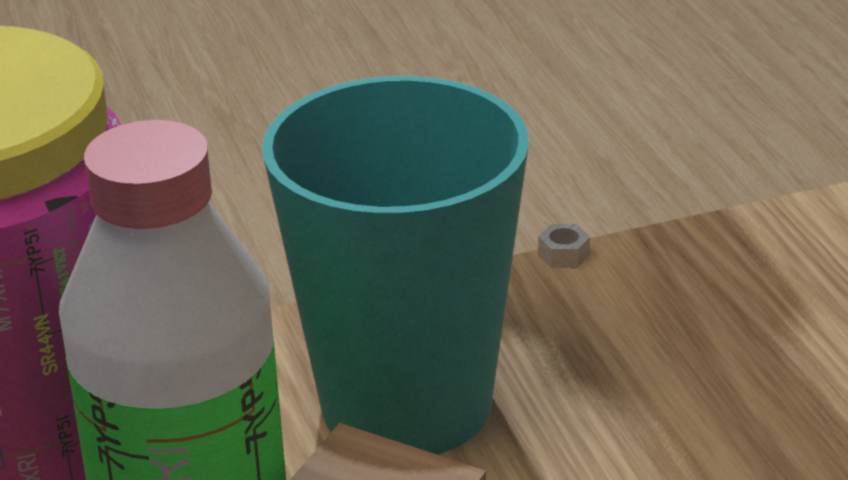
(1) Which is the closer of the two, the cup @ [404, 268] or the nut @ [564, 245]?
Solution: The cup
(2) am i right that the spot at pixel [112, 25] is further from camera than the bottle @ [168, 321]
(yes/no)
Solution: Yes
(3) From where this photo was taken, how far away is the spot at pixel [212, 225]? A rough figure will do. Don't use digits.
Solution: Forty-seven centimetres
(4) From where this photo was taken, how far away is the spot at pixel [114, 100]? A rough figure will do. Don't use digits.
Solution: Two hundred fifteen centimetres
(5) Which is the more faraway one, the spot at pixel [594, 235] or the spot at pixel [80, 390]?
Solution: The spot at pixel [594, 235]
